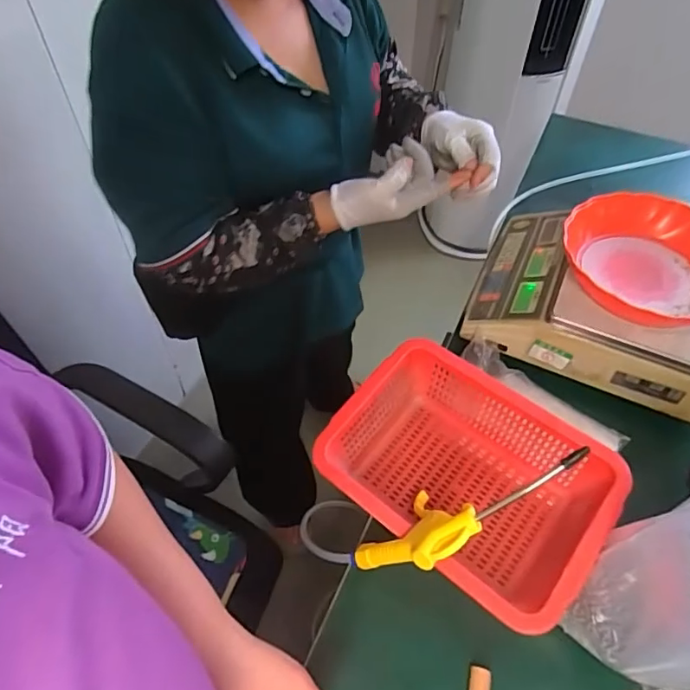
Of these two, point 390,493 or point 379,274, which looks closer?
point 390,493

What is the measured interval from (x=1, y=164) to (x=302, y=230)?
967 millimetres

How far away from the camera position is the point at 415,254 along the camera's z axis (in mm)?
1988

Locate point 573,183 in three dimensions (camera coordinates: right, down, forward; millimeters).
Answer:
(399, -282, 923)

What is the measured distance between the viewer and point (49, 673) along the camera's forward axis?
0.177 m

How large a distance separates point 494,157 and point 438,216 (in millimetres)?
1328

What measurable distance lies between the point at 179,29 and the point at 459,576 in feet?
1.853

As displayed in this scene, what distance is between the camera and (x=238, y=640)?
35.4 cm

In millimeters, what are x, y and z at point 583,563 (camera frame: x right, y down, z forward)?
(210, 192, 472)

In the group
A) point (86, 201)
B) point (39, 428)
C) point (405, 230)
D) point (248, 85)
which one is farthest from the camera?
point (405, 230)

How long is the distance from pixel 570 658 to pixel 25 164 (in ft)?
4.308

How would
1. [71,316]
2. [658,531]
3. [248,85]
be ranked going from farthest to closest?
[71,316], [248,85], [658,531]

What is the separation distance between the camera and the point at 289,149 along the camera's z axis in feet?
1.850

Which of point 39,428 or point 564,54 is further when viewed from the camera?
point 564,54

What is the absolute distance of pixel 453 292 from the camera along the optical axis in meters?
2.011

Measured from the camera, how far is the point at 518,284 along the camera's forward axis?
0.715 meters

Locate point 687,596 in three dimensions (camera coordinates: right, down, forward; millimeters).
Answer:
(264, 194, 415)

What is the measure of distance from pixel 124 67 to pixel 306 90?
182mm

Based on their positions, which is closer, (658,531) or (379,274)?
(658,531)

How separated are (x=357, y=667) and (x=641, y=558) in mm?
278

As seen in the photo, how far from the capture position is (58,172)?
112.6cm

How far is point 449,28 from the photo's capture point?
186.0 cm

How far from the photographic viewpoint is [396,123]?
69.5 cm
